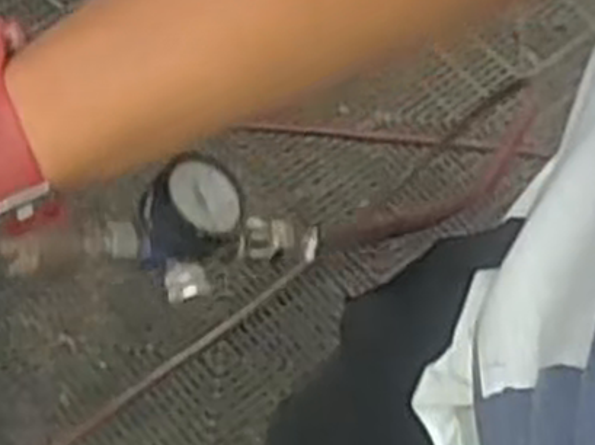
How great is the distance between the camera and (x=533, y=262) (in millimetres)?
446

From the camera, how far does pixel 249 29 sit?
1.250 ft

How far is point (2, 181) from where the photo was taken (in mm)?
381

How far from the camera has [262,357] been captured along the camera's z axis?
1465 mm

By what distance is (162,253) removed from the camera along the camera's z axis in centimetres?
49.1

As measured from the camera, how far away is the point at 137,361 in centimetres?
141.4

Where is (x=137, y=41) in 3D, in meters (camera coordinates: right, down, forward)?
(-0.053, -0.060, 0.377)

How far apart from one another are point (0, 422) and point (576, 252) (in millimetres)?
1066

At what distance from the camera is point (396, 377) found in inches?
32.05

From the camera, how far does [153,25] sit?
0.38 meters

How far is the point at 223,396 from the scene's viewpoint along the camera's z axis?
4.676ft

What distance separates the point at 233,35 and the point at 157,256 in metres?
0.14

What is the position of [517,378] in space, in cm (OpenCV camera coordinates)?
(8.4, 6.1, 45.9)

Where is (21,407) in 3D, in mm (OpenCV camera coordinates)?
(-338, 228, 1367)
